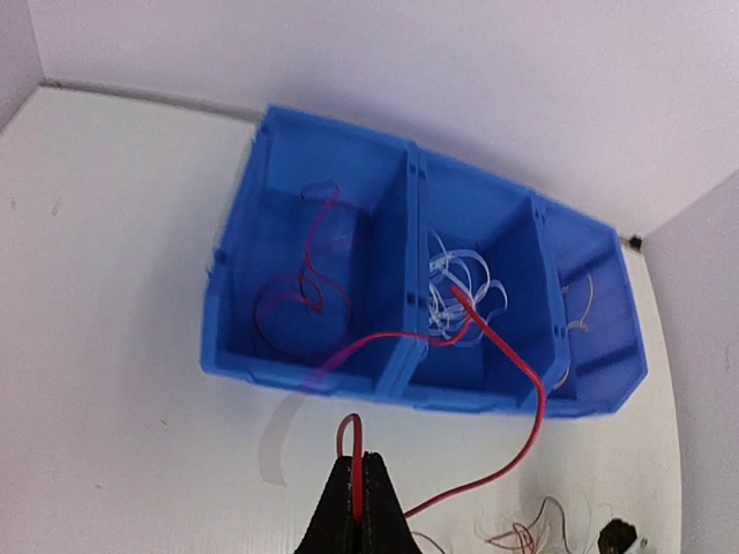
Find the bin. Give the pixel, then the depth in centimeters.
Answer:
(504, 375), 38.2 centimeters

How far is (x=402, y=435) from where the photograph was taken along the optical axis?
359 millimetres

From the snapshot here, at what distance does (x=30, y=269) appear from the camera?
1.002 ft

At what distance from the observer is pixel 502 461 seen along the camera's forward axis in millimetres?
377

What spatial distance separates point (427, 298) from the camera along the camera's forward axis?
1.002 feet

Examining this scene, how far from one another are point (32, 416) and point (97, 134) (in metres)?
0.34

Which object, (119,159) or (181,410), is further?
(119,159)

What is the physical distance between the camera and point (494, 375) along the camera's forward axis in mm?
398

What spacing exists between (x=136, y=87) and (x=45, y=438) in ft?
1.54

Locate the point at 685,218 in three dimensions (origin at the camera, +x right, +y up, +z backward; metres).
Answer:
(0.649, 0.103, -0.591)

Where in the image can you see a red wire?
(306, 289)

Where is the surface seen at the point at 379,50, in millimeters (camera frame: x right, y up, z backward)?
(25, 267, -426)

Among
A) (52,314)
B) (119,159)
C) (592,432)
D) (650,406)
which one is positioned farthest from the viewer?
(650,406)

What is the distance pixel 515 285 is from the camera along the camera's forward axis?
40.6cm

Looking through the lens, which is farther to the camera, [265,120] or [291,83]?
[291,83]

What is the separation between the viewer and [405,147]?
0.38m

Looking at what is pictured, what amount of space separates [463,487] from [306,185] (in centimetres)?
36.6

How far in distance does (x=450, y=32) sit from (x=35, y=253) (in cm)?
52.1

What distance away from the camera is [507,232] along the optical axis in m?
0.44
